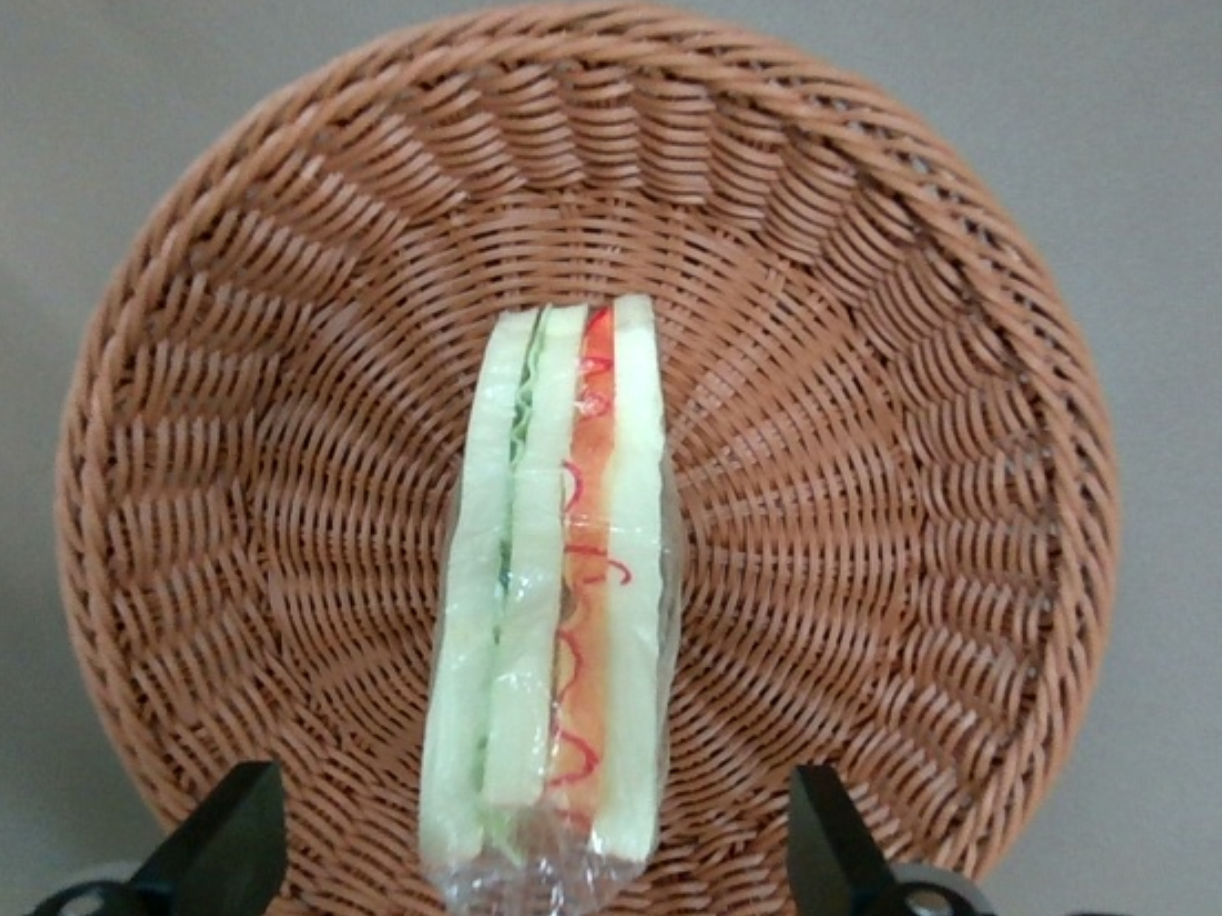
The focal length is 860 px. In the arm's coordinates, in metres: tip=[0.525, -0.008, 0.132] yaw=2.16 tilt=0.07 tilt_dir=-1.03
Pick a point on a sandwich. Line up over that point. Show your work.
Sandwich: pixel (553, 624)
Going straight down, the gripper lands at: (549, 755)
Error right in the picture ≈ -0.001 m
Error up in the picture ≈ 0.022 m
Picture right, in the arm's axes = (cos(yaw), sin(yaw)) = (cos(2.16), sin(2.16)) = (-0.556, 0.831)
Picture up, in the arm's axes = (-sin(yaw), cos(yaw)) = (-0.831, -0.556)
Move = error right × picture right + error up × picture up = -0.001 × (-0.556, 0.831) + 0.022 × (-0.831, -0.556) = (-0.018, -0.013) m
Target = tip + move = (0.525, -0.008) + (-0.018, -0.013) = (0.507, -0.021) m
Length of the move = √((-0.018)² + (-0.013)²) = 0.022 m
Lined up before the move (within 0.02 m)? 0.022 ≥ 0.02, so no
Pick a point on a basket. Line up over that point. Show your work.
Basket: pixel (888, 402)
Going straight down, the gripper lands at: (549, 755)
Error right in the picture ≈ 0.092 m
Error up in the picture ≈ 0.064 m
Picture right, in the arm's axes = (cos(yaw), sin(yaw)) = (cos(2.16), sin(2.16)) = (-0.556, 0.831)
Picture up, in the arm's axes = (-sin(yaw), cos(yaw)) = (-0.831, -0.556)
Move = error right × picture right + error up × picture up = 0.092 × (-0.556, 0.831) + 0.064 × (-0.831, -0.556) = (-0.104, 0.041) m
Target = tip + move = (0.525, -0.008) + (-0.104, 0.041) = (0.421, 0.033) m
Length of the move = √((-0.104)² + 0.041²) = 0.112 m
Lined up before the move (within 0.02 m)? 0.112 ≥ 0.02, so no
